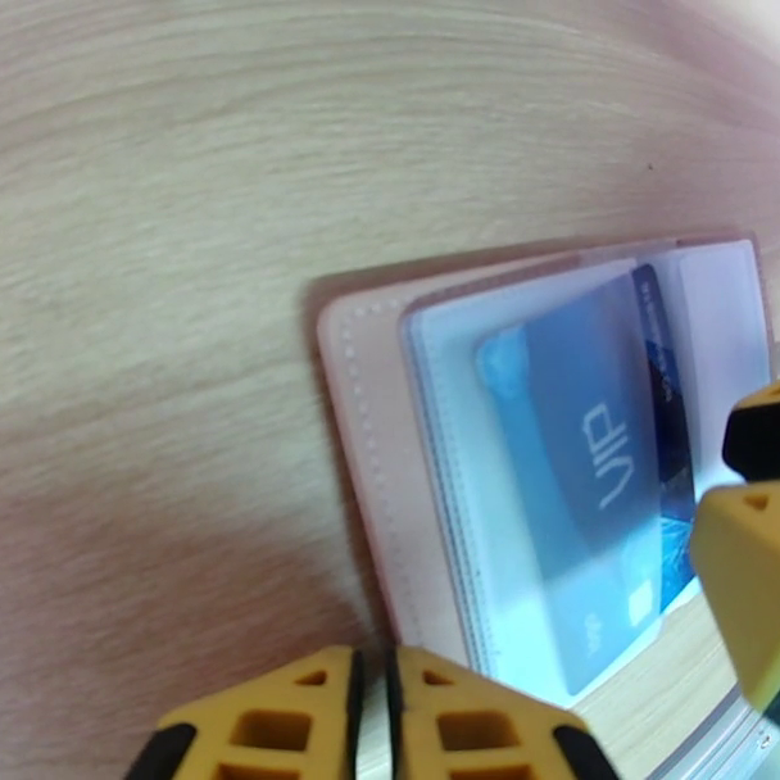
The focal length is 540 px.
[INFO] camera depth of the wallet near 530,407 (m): 0.093
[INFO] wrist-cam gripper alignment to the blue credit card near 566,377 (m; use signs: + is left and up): (-0.035, 0.044)
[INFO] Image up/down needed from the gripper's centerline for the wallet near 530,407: up
